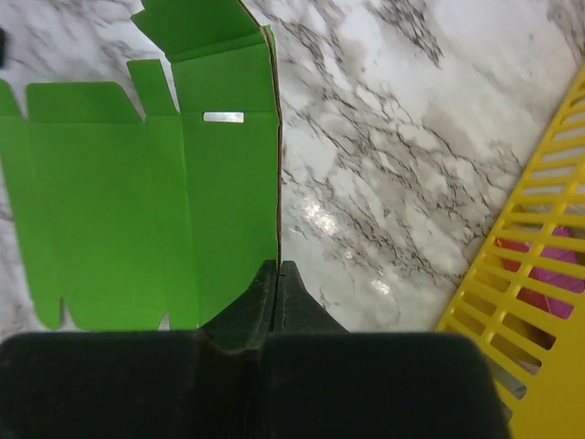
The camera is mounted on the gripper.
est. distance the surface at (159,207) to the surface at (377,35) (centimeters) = 19.8
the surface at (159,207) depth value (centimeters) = 22.3
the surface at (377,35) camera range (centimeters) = 26.3
